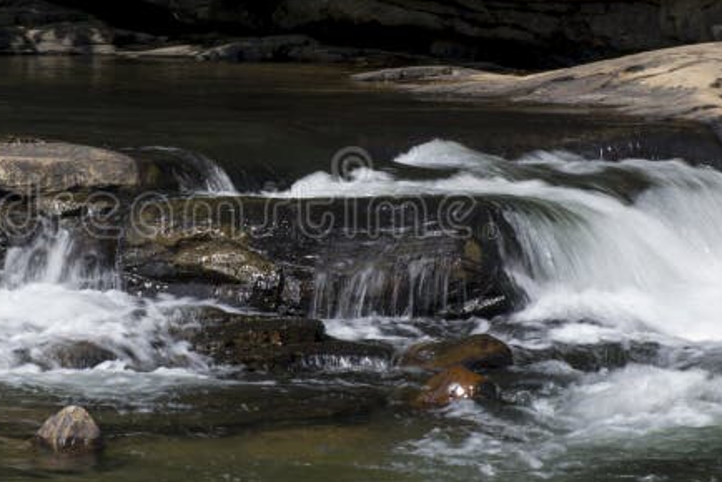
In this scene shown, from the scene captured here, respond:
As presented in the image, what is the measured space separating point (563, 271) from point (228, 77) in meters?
8.69

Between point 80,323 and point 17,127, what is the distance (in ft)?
13.2

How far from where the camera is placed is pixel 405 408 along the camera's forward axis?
24.7 ft

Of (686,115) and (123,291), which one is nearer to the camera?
(123,291)

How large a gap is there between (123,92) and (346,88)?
2730 millimetres

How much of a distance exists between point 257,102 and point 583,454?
900 cm

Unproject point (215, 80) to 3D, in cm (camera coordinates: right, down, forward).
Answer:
(-178, -196, 1764)

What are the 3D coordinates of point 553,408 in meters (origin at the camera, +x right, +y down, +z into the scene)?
(0.99, 0.87, 7.69)

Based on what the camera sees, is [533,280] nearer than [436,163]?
Yes

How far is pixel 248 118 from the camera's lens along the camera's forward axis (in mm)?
13631

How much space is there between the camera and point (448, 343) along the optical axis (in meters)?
8.67

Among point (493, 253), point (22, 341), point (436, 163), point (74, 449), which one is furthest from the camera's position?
point (436, 163)

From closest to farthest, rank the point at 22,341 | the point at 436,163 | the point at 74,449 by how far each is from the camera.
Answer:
the point at 74,449, the point at 22,341, the point at 436,163

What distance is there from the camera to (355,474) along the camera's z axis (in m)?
6.30

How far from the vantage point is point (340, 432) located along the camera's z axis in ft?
23.0

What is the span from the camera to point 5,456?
20.4 feet

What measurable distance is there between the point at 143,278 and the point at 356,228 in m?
1.53

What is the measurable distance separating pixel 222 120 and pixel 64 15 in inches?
406

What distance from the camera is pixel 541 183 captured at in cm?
1187

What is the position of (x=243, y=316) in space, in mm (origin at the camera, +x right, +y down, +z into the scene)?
(-715, 462, 8844)

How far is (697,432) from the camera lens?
728 cm

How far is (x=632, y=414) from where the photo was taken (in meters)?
7.61

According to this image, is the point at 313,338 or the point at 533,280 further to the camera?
the point at 533,280
